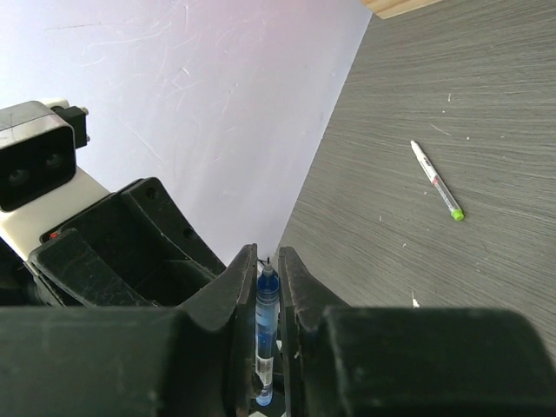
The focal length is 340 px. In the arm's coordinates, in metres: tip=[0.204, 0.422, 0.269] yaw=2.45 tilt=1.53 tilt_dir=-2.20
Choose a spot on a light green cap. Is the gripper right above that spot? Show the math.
Light green cap: pixel (458, 216)
Going straight down, the gripper lands at: (550, 338)
Offset right in the picture ≈ -0.026 m
Offset up in the picture ≈ 0.124 m
Picture right, in the arm's axes = (cos(yaw), sin(yaw)) = (cos(2.45), sin(2.45)) = (-0.770, 0.638)
Picture up, in the arm's axes = (-sin(yaw), cos(yaw)) = (-0.638, -0.770)
Move = offset right · picture right + offset up · picture up = -0.026 · (-0.770, 0.638) + 0.124 · (-0.638, -0.770) = (-0.059, -0.112) m
Goal = tip + move = (0.204, 0.422) + (-0.059, -0.112) = (0.145, 0.310) m
Distance to move = √((-0.059)² + (-0.112)²) = 0.127 m
Lined up (within 0.02 m)? 0.127 ≥ 0.02, so no
